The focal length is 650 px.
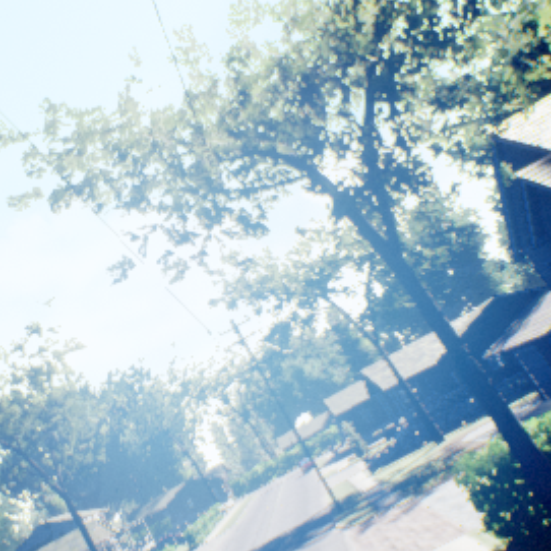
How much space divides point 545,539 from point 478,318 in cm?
3842

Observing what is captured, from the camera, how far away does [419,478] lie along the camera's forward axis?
34.5 meters

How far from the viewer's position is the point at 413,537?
891 inches

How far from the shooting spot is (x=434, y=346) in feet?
182

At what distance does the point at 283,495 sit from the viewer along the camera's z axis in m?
67.4

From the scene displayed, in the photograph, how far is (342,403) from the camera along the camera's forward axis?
81317mm

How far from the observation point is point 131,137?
69.4 ft

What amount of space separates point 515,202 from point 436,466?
14.2 meters

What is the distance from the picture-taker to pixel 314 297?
5118 cm

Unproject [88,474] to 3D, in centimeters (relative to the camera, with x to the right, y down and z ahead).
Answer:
(-1494, 1575, 4883)

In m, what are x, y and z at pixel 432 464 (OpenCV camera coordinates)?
(7.74, 10.11, 36.76)

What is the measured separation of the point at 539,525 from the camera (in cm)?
1766

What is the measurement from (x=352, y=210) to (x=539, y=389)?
25.1 m

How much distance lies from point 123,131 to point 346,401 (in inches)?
2439

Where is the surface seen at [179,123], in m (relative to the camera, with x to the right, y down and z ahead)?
(-3.28, -4.91, 21.00)

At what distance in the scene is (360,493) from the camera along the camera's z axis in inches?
1550

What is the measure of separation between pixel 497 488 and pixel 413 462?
25.8m
